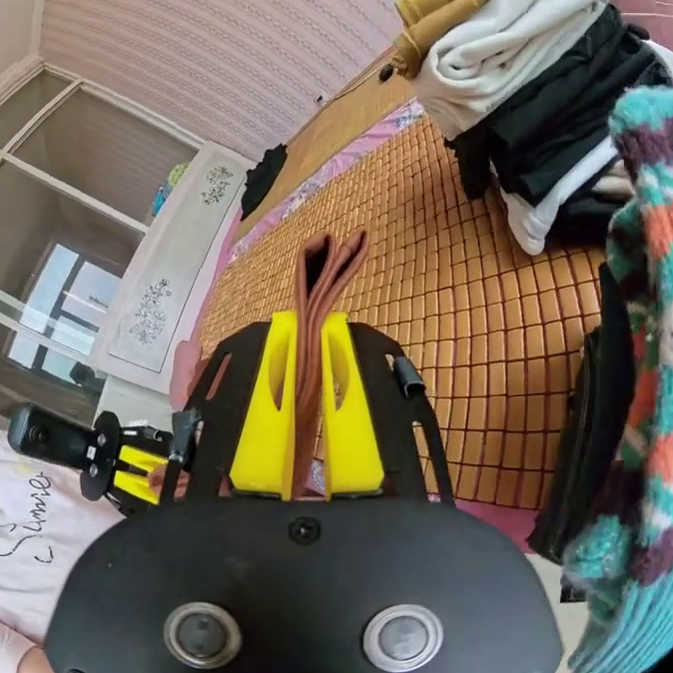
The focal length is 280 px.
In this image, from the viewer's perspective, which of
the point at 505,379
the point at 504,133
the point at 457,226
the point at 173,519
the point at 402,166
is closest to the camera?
the point at 173,519

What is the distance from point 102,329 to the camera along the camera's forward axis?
122.1cm

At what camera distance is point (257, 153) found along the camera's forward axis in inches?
70.00

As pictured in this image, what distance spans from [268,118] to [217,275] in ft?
3.73

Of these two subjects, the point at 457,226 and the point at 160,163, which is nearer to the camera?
the point at 457,226

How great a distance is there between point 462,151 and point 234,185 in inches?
74.92

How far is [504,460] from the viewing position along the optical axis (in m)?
0.25

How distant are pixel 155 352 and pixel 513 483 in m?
1.65

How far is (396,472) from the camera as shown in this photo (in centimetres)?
6.4

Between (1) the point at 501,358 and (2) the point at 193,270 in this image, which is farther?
(2) the point at 193,270

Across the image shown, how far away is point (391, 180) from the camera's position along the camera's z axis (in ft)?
1.87

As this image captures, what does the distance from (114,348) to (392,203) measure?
156.0 centimetres

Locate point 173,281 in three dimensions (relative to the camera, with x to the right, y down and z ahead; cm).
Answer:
(-96.1, -31.6, 145.8)

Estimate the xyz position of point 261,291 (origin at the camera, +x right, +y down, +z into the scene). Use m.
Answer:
(-0.253, -0.151, 0.911)

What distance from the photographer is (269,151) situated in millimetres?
1633

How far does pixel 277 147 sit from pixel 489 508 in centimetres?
201.8

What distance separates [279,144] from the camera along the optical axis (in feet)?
5.51

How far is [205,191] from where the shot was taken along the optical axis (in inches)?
63.25

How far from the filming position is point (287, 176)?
4.166ft

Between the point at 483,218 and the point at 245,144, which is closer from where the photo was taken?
the point at 483,218

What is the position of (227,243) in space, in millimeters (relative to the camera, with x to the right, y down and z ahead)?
(-693, -590, 1634)

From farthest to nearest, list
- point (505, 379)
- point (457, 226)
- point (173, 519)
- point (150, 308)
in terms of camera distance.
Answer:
point (150, 308) > point (457, 226) > point (505, 379) > point (173, 519)

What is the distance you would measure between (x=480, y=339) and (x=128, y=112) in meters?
2.56
